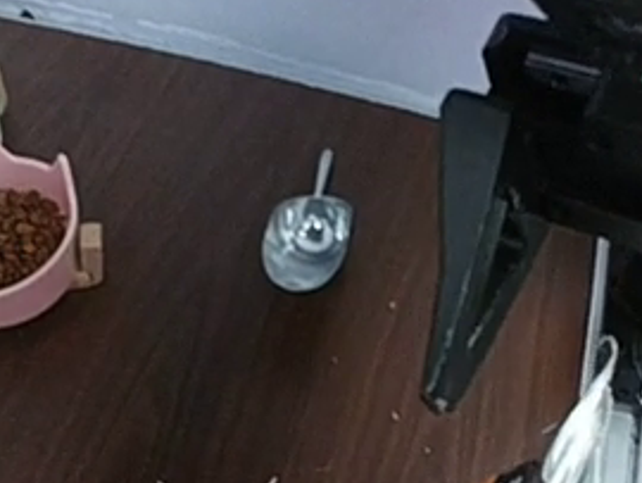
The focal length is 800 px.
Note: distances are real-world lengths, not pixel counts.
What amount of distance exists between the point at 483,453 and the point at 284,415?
13.3 centimetres

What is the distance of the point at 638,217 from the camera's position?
0.703ft

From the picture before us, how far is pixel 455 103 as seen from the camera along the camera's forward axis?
20.0 cm

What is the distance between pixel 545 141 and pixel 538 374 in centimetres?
37.3

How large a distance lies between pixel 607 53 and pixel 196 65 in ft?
1.933

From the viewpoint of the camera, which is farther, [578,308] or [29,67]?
[29,67]

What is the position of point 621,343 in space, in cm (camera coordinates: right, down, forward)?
(21.9, 7.5, 55.1)

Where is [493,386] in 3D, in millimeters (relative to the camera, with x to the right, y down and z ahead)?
(118, 100, 534)

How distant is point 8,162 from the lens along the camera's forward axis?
0.567 metres

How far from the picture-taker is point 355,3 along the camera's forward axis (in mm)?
717

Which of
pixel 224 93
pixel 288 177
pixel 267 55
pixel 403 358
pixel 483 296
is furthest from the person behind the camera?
pixel 267 55

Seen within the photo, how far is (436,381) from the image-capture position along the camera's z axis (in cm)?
18.8

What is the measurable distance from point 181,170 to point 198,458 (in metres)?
0.250

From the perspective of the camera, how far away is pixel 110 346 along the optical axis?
1.773ft

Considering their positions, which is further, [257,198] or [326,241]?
[257,198]

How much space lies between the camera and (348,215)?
57.3cm

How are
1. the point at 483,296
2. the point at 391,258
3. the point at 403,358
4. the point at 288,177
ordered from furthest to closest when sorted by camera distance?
1. the point at 288,177
2. the point at 391,258
3. the point at 403,358
4. the point at 483,296

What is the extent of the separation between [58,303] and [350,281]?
0.215 m

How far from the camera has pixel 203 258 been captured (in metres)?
0.591

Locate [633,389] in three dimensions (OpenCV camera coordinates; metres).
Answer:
(0.217, 0.104, 0.522)

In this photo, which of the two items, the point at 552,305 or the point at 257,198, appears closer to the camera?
the point at 552,305

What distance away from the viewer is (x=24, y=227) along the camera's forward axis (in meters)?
0.546

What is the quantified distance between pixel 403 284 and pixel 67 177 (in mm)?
255
